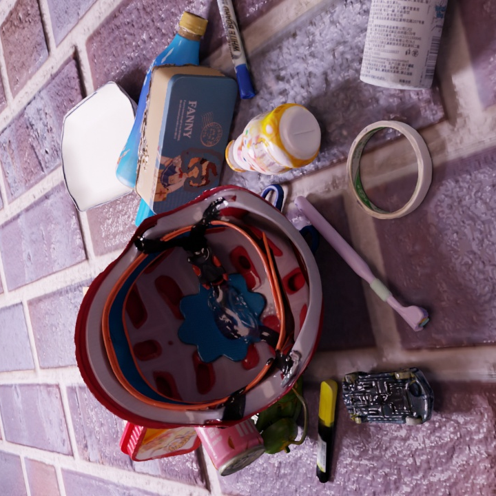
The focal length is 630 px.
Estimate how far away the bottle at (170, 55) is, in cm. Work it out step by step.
Edges: (199, 15), (116, 177)
Real span ≈ 21.9 cm
Span in the image = √((199 - 116)² + (177 - 15)²) = 182 px
Distance from the camera = focal length · real span / span in the image = 630 · 21.9 / 182 = 75.8 cm
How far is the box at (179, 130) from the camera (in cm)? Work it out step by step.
Edges: (190, 65), (162, 213)
Real span ≈ 17.3 cm
Span in the image = √((190 - 162)² + (213 - 65)²) = 151 px
Distance from the camera = focal length · real span / span in the image = 630 · 17.3 / 151 = 72.2 cm
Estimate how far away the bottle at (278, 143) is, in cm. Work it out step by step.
Edges: (227, 164), (319, 125)
Real span ≈ 10.1 cm
Span in the image = √((319 - 227)² + (164 - 125)²) = 100 px
Distance from the camera = focal length · real span / span in the image = 630 · 10.1 / 100 = 63.6 cm
